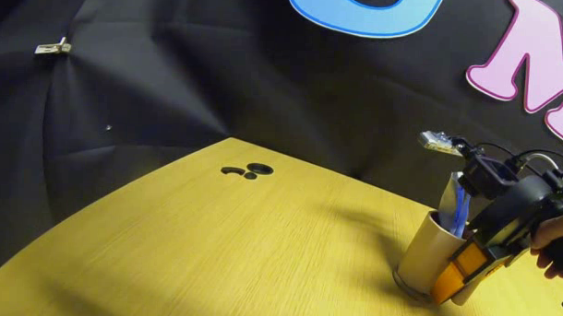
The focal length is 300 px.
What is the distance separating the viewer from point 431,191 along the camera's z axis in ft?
2.055

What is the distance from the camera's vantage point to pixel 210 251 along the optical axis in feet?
1.072

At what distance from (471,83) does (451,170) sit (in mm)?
235

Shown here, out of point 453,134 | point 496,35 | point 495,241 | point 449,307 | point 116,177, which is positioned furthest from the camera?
point 116,177

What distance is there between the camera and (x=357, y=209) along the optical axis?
53.1cm

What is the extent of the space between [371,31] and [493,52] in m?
0.244

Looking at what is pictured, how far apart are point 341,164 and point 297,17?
0.396 metres

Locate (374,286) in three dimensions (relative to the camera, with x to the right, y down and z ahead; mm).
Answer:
(111, 181, 318)

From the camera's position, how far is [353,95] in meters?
0.595

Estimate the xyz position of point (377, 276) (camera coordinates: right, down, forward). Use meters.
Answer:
(0.123, 0.175, 0.340)

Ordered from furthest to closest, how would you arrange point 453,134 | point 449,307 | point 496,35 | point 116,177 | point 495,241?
point 116,177
point 453,134
point 496,35
point 449,307
point 495,241

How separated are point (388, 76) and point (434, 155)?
0.737ft

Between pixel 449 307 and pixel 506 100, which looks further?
pixel 506 100

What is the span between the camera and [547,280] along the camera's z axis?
39.7 centimetres

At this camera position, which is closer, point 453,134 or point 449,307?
point 449,307

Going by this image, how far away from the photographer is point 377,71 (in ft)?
1.810

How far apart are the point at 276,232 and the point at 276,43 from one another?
1.423ft

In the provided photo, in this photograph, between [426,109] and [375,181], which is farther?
[375,181]

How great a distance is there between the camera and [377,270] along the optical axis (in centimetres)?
35.4

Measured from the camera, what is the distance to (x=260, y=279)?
298 millimetres

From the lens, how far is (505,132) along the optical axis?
499 mm

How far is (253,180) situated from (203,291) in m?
0.299

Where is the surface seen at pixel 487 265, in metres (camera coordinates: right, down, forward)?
(0.197, 0.112, 0.214)
